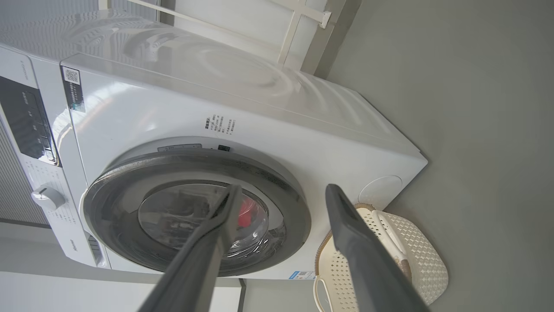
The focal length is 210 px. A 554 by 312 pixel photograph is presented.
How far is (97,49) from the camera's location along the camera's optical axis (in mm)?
338

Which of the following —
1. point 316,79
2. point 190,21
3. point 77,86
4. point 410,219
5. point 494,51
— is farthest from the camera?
point 190,21

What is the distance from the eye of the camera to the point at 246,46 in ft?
3.535

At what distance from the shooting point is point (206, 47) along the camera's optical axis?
1.829ft

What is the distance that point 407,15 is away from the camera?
2.111 feet

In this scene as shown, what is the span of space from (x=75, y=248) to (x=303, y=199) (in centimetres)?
61.4

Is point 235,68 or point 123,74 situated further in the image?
point 235,68

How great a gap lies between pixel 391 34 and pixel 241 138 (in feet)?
2.192

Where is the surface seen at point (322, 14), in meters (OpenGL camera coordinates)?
(0.215, 0.684, -0.990)

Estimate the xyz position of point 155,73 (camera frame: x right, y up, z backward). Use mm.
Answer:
(-200, 137, -339)

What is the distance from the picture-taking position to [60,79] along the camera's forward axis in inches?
11.21

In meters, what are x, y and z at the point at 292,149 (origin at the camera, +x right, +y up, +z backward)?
(0.029, 0.015, -0.408)

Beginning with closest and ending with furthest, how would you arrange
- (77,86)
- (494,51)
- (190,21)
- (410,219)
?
1. (77,86)
2. (494,51)
3. (410,219)
4. (190,21)

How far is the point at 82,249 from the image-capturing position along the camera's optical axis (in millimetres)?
531

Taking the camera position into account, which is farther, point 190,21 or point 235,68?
point 190,21

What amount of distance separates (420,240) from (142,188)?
55.7 cm

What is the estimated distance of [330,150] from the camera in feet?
1.385

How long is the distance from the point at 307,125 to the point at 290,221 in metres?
0.223

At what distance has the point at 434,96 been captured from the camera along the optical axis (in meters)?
0.519

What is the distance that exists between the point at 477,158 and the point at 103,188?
27.46 inches

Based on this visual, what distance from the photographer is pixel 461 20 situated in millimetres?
478

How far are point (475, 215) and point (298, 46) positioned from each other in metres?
1.050

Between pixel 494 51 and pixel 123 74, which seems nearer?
pixel 123 74
